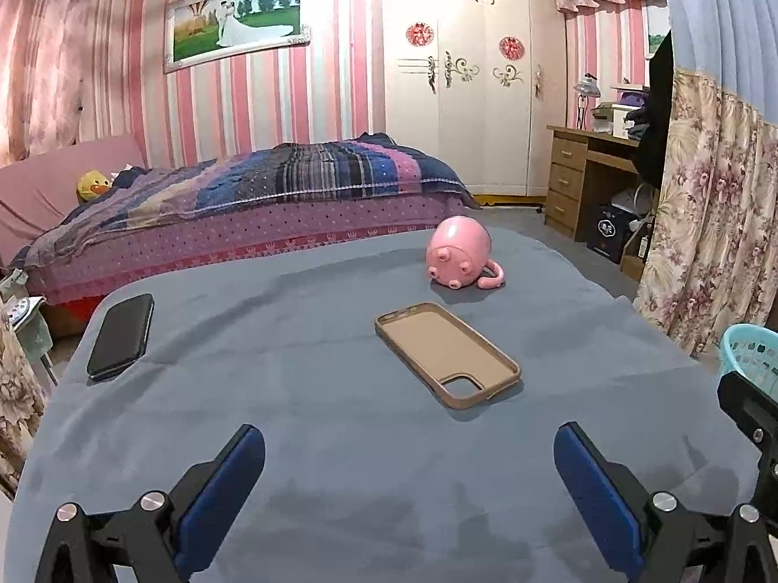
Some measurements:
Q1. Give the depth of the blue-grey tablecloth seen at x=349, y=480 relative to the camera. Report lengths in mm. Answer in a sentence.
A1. The blue-grey tablecloth seen at x=349, y=480 has a depth from the camera of 215mm.

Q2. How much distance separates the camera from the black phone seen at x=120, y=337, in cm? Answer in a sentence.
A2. The black phone seen at x=120, y=337 lies at roughly 32cm from the camera.

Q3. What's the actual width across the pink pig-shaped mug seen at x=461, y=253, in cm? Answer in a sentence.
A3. The pink pig-shaped mug seen at x=461, y=253 has a width of 9cm.

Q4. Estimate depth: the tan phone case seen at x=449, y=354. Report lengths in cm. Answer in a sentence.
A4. The distance between the lens and the tan phone case seen at x=449, y=354 is 32cm.

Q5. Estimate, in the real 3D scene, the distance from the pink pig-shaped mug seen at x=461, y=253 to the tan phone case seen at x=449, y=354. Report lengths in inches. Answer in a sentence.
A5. Between the pink pig-shaped mug seen at x=461, y=253 and the tan phone case seen at x=449, y=354, the distance is 5in.

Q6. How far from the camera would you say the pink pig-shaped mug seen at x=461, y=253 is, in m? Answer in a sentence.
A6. Looking through the camera, the pink pig-shaped mug seen at x=461, y=253 is about 0.40m away.

